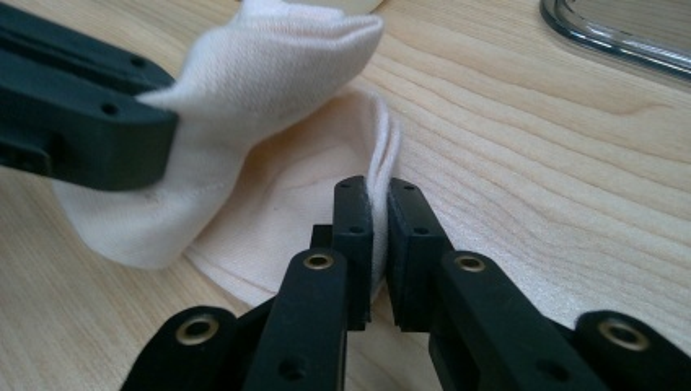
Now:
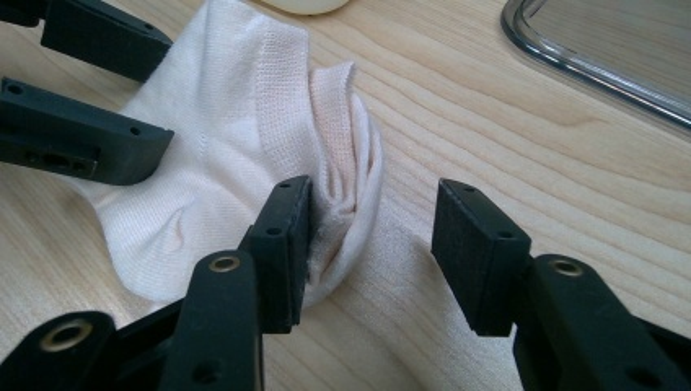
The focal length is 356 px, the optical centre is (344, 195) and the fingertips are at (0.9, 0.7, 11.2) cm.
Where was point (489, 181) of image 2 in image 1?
[535, 180]
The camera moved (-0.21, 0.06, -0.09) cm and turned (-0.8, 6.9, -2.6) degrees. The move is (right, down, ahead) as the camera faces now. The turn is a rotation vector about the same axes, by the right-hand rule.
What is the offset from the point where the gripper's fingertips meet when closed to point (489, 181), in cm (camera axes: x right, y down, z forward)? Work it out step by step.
Match in image 1: (535, 180)
Lens distortion: small
Without the rotation = (535, 180) rotated by (0.8, -6.9, 2.6) degrees = (484, 183)
Parallax in x = 484 - 489 = -5 px, too small to triangulate
Depth ≈ 12.6 cm
Right of the camera = (x - centre x) · depth / focal length = (489 - 344) · 12.6 / 356 = 5.1 cm
Down from the camera = (y - centre y) · depth / focal length = (181 - 195) · 12.6 / 356 = -0.5 cm
From the fingertips = (right, down, depth) - fingertips = (5.1, -0.5, 12.6) - (0.9, 0.7, 11.2) = (4.2, -1.2, 1.4) cm
Is that point where the fingertips would close? no
